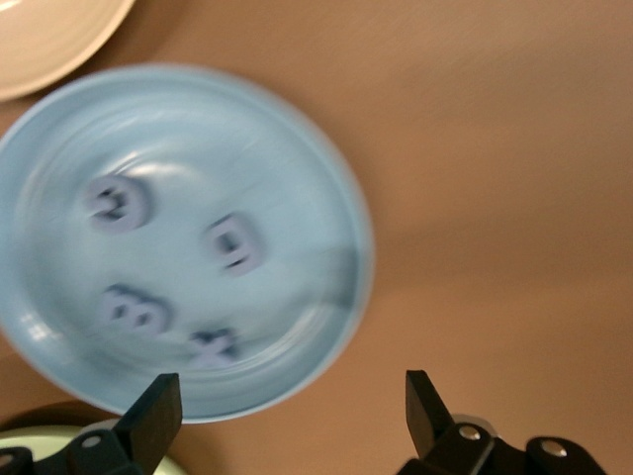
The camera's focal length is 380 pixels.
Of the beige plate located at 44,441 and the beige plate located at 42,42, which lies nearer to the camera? beige plate located at 42,42
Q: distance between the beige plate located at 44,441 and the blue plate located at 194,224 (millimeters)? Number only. 172
